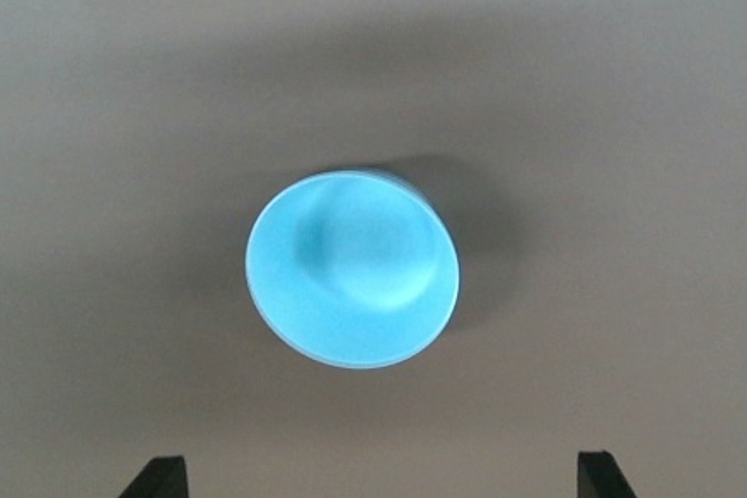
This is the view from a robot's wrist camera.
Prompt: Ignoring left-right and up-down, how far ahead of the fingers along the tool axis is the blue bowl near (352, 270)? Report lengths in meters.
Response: 0.252 meters

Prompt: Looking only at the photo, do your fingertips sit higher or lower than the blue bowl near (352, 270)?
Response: lower

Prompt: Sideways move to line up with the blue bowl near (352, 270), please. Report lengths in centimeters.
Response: 3.4 centimeters to the left

